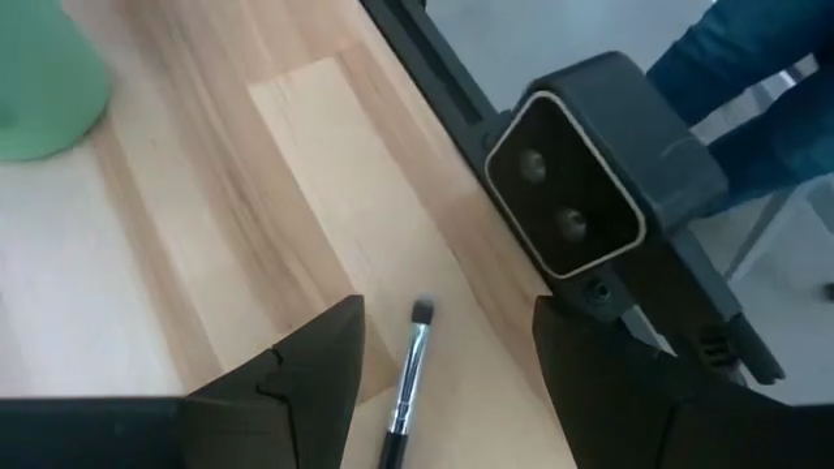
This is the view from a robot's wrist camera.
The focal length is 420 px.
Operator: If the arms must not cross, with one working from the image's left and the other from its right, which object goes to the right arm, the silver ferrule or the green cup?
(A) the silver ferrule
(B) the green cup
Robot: A
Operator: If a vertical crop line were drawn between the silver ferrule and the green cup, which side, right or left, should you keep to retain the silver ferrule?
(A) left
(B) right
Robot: B
